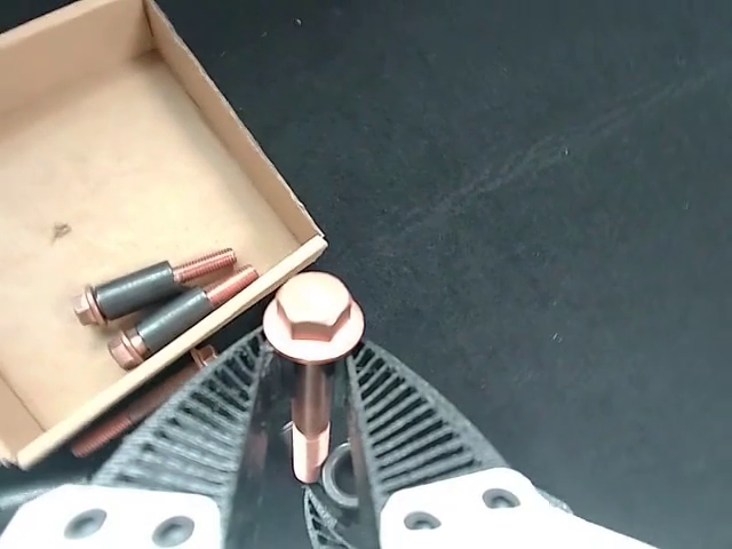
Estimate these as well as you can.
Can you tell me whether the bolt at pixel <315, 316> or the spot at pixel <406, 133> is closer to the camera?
bolt at pixel <315, 316>
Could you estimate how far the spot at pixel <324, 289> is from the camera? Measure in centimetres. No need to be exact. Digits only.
11
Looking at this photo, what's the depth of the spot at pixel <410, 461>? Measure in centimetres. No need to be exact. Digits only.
9
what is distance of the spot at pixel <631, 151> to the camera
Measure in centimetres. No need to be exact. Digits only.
34
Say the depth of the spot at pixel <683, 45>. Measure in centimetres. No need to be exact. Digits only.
38
